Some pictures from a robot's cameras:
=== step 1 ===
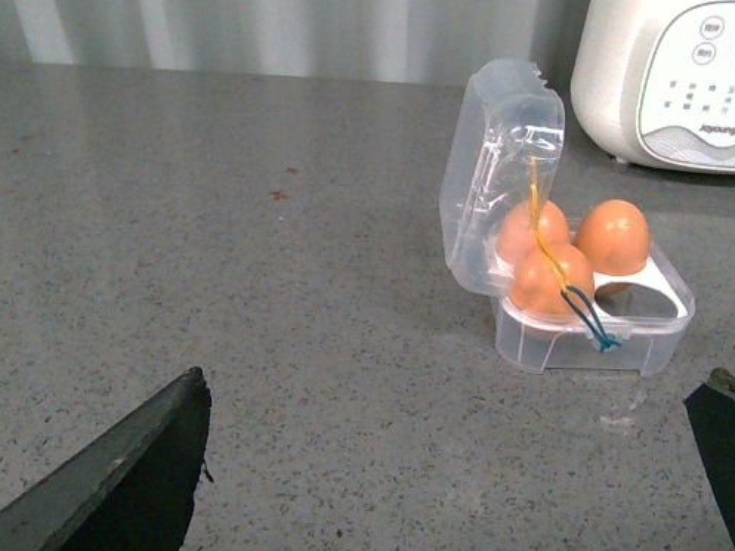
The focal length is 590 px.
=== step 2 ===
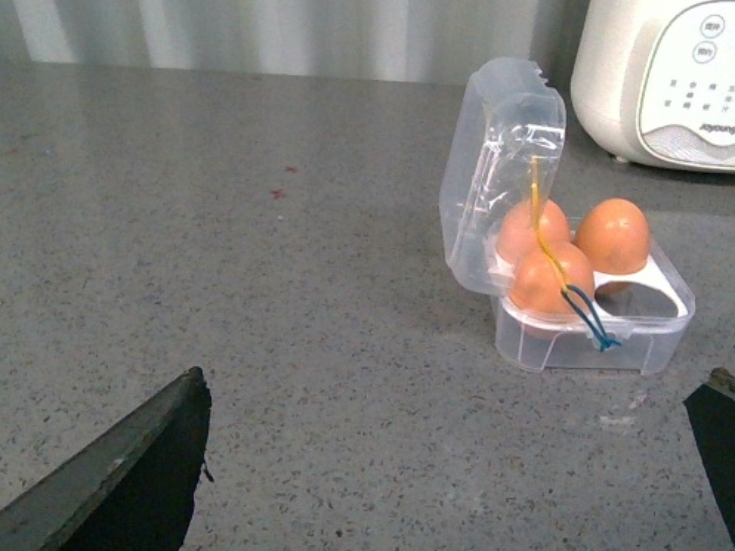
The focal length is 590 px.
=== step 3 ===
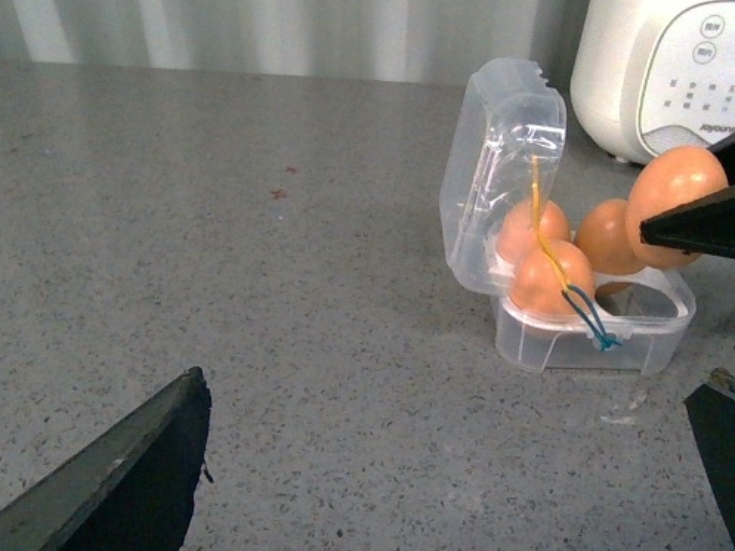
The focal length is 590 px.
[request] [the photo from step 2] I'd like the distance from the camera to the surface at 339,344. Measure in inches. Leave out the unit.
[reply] 12.6
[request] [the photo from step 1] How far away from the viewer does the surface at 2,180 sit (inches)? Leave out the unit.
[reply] 18.9
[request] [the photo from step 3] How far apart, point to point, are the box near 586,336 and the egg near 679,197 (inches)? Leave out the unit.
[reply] 3.2
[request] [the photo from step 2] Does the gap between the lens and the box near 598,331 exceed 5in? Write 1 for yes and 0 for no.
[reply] 1
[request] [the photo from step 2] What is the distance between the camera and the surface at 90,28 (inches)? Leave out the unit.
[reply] 29.4
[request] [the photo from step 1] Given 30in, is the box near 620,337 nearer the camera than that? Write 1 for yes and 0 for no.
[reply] 1
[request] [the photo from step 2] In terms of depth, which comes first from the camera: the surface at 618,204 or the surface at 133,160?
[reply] surface at 618,204
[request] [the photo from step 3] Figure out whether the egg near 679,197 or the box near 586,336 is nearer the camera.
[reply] egg
